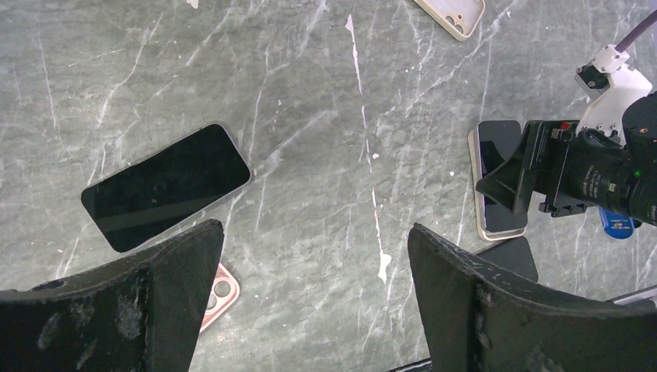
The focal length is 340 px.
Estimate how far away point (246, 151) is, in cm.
35.7
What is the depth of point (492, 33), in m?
0.48
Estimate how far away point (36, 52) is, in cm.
30.4
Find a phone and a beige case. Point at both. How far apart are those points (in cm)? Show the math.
Phone: at (167, 186), depth ≈ 32.7 cm
Beige case: at (457, 15), depth ≈ 45.8 cm
Gap across the image ≈ 41.1 cm
Depth gap = 45.8 − 32.7 = 13.1 cm
Straight-line distance = √(gap across the image² + depth gap²) = √(41.1² + 13.1²) = 43.1 cm
